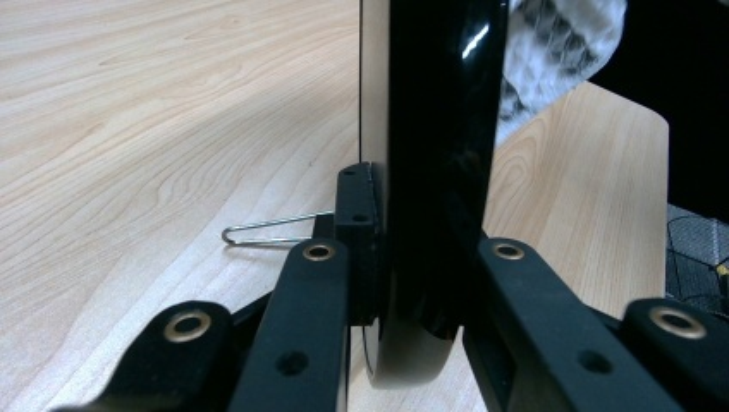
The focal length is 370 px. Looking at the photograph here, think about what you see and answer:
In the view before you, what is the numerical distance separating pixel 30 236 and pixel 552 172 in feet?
1.116

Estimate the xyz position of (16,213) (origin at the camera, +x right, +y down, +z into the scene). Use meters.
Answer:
(-0.175, 0.004, 0.187)

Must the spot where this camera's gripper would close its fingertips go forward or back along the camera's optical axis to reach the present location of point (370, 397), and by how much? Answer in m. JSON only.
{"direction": "forward", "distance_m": 0.054}

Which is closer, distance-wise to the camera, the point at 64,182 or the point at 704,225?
the point at 64,182

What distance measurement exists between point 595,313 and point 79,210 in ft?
0.758

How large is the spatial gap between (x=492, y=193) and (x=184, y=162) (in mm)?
209

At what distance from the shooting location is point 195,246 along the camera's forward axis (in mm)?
194

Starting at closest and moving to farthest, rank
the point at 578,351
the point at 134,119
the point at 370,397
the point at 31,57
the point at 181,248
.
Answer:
the point at 578,351 → the point at 370,397 → the point at 181,248 → the point at 134,119 → the point at 31,57

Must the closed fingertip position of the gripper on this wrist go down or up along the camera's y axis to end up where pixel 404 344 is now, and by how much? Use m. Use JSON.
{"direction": "down", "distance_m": 0.035}

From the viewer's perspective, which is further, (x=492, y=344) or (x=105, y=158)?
(x=105, y=158)

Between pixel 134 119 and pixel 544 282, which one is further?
pixel 134 119

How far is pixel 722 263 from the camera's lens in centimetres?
125.8

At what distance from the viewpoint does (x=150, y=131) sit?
24.3cm

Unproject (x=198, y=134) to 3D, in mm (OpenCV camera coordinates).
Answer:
(-112, -48, 250)

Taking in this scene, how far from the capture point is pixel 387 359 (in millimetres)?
84

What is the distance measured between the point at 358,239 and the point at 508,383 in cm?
4.0

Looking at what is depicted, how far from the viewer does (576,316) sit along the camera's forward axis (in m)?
0.060

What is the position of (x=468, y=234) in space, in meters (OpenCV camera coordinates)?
(0.019, 0.005, 0.068)

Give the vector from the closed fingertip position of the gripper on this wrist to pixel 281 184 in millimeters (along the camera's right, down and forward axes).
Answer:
(-57, -9, 127)

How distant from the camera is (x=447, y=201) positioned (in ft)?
0.212

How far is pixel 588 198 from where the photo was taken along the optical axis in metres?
0.287

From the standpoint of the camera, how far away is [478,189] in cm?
6.4

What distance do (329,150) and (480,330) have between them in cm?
20.6

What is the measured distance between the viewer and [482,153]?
0.062 meters

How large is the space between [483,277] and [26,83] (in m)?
0.324

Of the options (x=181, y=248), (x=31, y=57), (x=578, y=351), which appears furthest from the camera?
(x=31, y=57)

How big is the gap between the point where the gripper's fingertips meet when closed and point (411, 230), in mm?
42
